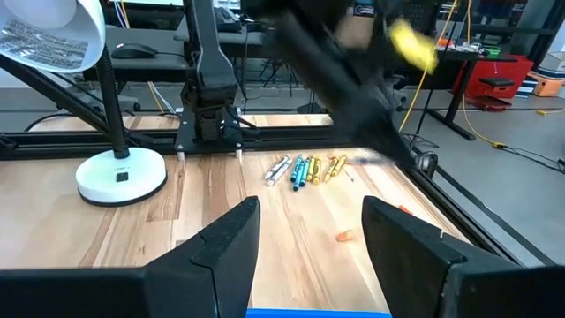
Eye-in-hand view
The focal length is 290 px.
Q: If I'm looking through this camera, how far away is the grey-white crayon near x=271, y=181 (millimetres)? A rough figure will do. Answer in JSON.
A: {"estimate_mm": 492}
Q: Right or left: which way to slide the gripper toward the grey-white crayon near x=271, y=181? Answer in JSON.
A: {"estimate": "left"}
